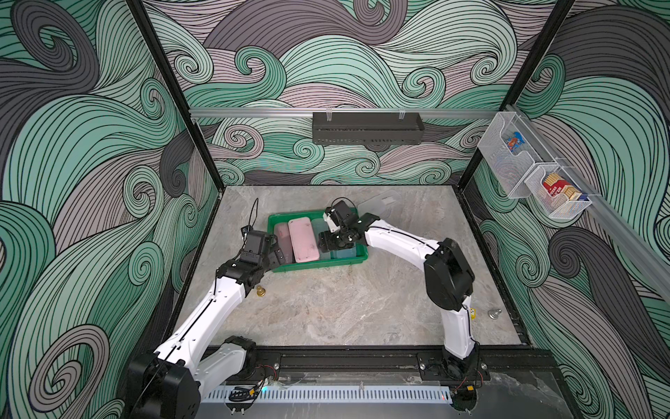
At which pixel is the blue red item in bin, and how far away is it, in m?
(513, 143), 0.856 m
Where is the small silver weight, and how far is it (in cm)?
(492, 314), 83.1 cm
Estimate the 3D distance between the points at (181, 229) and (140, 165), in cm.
29.1
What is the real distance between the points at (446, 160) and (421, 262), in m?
0.80
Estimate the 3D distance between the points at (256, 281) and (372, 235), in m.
0.30
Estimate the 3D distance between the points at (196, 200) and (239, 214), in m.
0.18
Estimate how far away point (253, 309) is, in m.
0.86
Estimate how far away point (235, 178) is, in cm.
124.8
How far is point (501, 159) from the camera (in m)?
0.88
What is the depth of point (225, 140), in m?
1.09
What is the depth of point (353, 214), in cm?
73.8
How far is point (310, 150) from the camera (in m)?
1.14
